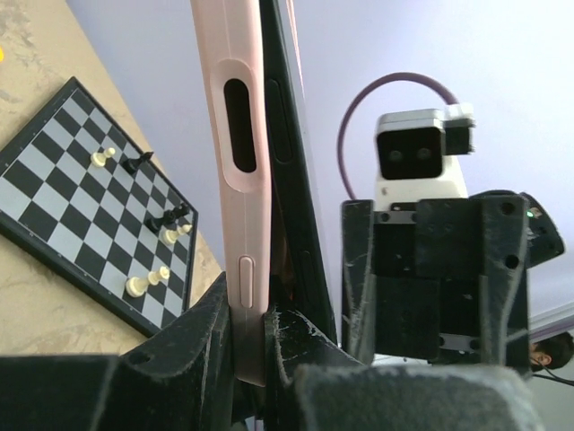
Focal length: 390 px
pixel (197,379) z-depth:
7 cm
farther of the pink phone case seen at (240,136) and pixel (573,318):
Pixel (573,318)
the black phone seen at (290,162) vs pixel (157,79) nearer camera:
The black phone seen at (290,162)
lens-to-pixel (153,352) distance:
8 cm
